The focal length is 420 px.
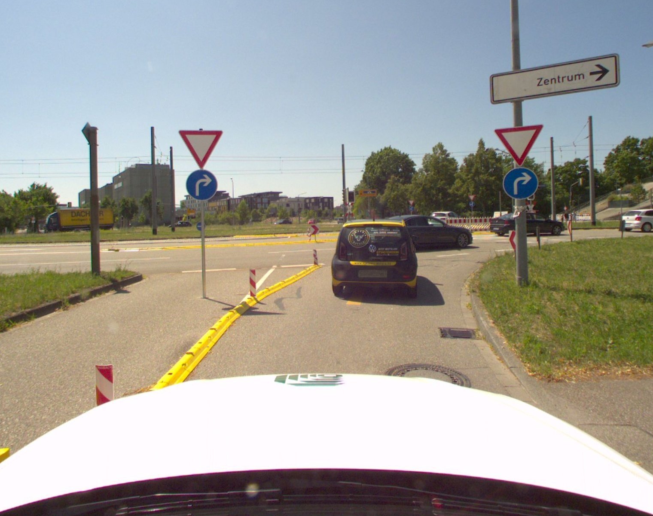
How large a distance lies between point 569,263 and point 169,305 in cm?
989

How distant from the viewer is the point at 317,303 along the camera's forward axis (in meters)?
7.71

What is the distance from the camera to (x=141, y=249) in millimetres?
19180

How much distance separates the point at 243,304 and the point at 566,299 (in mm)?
5095

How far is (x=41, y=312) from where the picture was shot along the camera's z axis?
6563mm

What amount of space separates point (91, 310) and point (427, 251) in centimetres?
1267

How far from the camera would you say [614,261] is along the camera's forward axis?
11.3 m

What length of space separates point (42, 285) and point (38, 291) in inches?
51.6

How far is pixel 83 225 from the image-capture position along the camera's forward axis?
193 feet

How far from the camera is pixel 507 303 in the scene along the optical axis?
6539 millimetres

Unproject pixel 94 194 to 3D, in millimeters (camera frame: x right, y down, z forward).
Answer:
(-5855, -1570, 10022)

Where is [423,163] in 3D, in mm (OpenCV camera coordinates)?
(15965, -15751, 69233)

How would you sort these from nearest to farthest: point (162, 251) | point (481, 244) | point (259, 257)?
point (259, 257)
point (162, 251)
point (481, 244)

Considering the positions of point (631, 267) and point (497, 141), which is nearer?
point (497, 141)

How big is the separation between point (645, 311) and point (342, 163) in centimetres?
3915

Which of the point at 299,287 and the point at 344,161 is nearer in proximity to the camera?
the point at 299,287

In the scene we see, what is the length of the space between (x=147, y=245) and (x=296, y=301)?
57.8 ft

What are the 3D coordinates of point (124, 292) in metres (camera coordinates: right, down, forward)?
(-4.22, 0.70, 8.52)

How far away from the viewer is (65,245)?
75.3 ft

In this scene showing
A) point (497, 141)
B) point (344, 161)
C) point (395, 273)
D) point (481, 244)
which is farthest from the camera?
point (344, 161)

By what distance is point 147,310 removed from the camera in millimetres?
6894

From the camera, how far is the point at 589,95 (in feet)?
25.0

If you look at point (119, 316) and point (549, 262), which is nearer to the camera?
point (119, 316)
